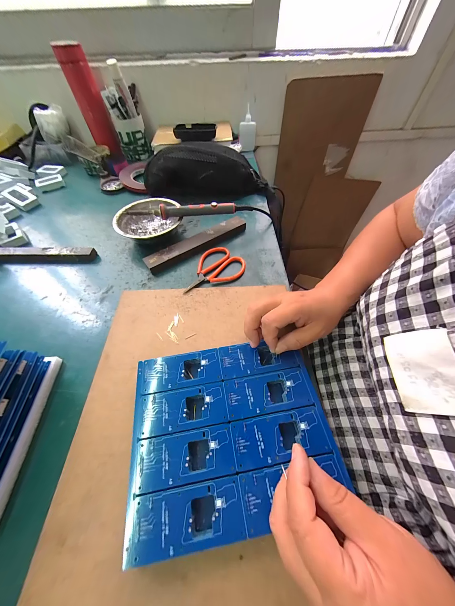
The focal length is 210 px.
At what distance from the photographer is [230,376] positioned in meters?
0.237

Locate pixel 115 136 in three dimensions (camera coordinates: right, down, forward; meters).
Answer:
(-0.315, -0.468, 0.576)

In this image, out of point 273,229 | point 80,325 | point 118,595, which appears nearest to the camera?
point 118,595

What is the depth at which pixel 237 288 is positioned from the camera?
33.6 centimetres

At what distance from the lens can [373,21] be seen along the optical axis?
0.653m

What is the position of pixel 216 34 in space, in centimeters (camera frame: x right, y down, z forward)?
(-2.5, -62.0, 47.4)

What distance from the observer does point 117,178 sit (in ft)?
1.771

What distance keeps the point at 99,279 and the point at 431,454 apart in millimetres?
445

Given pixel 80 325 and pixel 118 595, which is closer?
pixel 118 595

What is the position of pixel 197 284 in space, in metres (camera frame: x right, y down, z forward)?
(-0.049, -0.031, 0.340)

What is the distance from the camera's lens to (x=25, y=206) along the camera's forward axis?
47.2cm

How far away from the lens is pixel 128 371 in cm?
26.0

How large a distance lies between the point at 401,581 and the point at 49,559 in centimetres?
25.5

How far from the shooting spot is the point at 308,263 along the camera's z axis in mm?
1027

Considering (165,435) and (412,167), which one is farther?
(412,167)

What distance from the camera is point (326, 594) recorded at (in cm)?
10.7

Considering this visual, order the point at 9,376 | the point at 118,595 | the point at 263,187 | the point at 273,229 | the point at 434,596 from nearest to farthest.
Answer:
the point at 434,596, the point at 118,595, the point at 9,376, the point at 273,229, the point at 263,187

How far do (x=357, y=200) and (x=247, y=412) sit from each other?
0.906 meters

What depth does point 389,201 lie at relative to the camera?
0.774m

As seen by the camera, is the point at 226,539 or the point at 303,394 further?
the point at 303,394

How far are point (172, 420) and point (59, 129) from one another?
2.627ft

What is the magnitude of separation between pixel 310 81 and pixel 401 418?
0.738 metres
